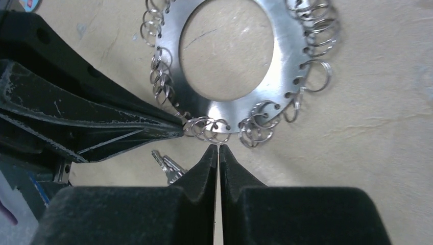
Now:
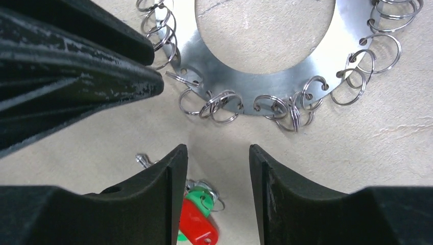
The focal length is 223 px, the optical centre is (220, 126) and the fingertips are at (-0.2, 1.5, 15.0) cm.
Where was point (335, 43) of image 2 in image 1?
[280, 70]
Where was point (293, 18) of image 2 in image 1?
[248, 42]
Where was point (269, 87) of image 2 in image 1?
[236, 109]
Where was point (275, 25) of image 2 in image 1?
[236, 50]
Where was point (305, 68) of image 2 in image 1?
[261, 91]
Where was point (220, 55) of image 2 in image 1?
[199, 78]
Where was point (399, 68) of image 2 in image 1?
[341, 75]
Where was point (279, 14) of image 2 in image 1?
[237, 41]
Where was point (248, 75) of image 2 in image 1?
[219, 100]
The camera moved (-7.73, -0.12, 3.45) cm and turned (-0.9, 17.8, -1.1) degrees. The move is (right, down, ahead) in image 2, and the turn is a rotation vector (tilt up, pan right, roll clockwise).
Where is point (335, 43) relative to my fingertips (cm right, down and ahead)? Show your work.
Same point in image 1: (280, 70)
Lens distortion: small
Without the rotation = (280, 70) rotated by (0.9, -17.8, 1.1) degrees = (210, 69)
Shift in x = 210 - 335 = -125 px
Pixels from centre = 210 - 220 = -10 px
Depth = (focal length * move right - pixels from centre * move ahead) / shift = (223 * (-7.73) - (-10) * 3.45) / (-125) = (-1723.79 - (-34.5)) / (-125) = -1689.29 / (-125) = 13.5 cm
Right of the camera = (x - centre x) * depth / focal length = (335 - 220) * 13.5 / 223 = 7.0 cm
Down from the camera = (y - centre y) * depth / focal length = (43 - 126) * 13.5 / 223 = -5.0 cm
Offset = (right, down, depth) - fingertips = (7.0, -5.0, 13.5) - (-0.2, 1.5, 15.0) = (7.2, -6.5, -1.5) cm
Would the fingertips close on that exact spot? no
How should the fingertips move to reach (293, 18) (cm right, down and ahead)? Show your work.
Same point in image 1: (248, 42)
Lens distortion: small
Without the rotation = (248, 42) rotated by (0.9, -17.8, 1.1) degrees = (180, 37)
Shift in x = 180 - 293 = -113 px
Pixels from centre = 180 - 220 = -40 px
Depth = (focal length * move right - pixels from centre * move ahead) / shift = (223 * (-7.73) - (-40) * 3.45) / (-113) = (-1723.79 - (-138)) / (-113) = -1585.79 / (-113) = 14.0 cm
Right of the camera = (x - centre x) * depth / focal length = (293 - 220) * 14.0 / 223 = 4.6 cm
Down from the camera = (y - centre y) * depth / focal length = (18 - 126) * 14.0 / 223 = -6.8 cm
Offset = (right, down, depth) - fingertips = (4.6, -6.8, 14.0) - (-0.2, 1.5, 15.0) = (4.8, -8.3, -1.0) cm
Would the fingertips close on that exact spot? no
